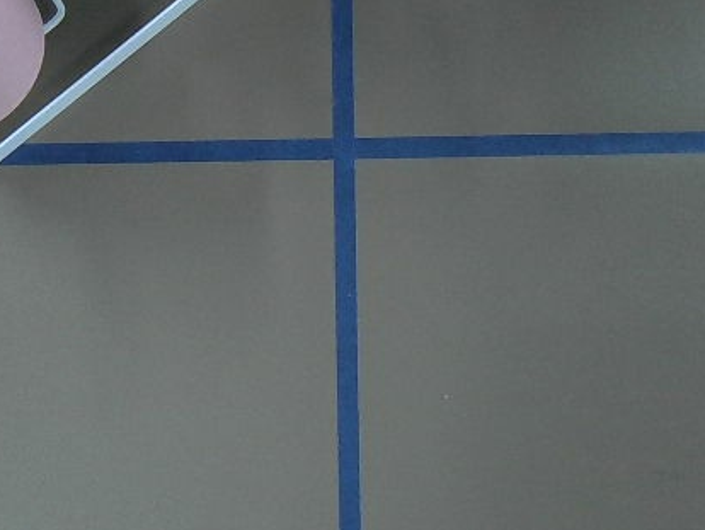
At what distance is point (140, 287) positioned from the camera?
0.362m

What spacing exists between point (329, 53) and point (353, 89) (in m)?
0.020

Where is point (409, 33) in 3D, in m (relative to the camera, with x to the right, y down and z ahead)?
(0.026, -0.108, 0.374)

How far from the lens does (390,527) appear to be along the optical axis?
369 mm

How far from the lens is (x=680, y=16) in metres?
0.384

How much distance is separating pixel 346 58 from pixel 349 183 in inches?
2.28

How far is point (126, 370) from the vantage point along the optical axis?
0.361m

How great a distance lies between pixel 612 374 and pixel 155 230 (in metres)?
0.221

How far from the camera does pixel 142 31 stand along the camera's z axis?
35.4 cm

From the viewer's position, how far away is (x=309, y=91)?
1.214 ft

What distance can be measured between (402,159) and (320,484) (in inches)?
6.13

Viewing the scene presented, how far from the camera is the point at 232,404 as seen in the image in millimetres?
364

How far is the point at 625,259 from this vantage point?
38.0cm

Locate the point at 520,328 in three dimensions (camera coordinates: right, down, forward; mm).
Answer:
(77, 29, 375)

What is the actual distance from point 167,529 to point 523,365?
18.2 centimetres

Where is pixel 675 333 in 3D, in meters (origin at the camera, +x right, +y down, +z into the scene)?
(0.148, 0.032, 0.381)

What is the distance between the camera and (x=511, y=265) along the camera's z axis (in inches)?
14.79

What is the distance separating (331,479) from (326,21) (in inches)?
8.39
